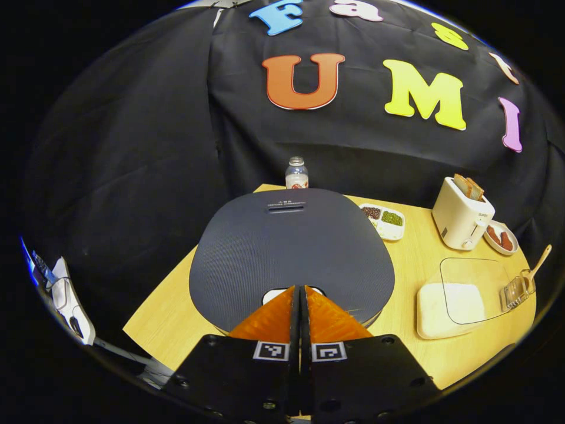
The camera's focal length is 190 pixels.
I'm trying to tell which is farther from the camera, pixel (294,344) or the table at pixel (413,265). The table at pixel (413,265)
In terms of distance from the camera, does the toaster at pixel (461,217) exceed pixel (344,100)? No
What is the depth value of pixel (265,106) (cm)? 63.8 cm
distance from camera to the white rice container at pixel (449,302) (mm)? 203 mm
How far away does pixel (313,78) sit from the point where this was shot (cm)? 51.6 cm
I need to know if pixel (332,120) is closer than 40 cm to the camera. No
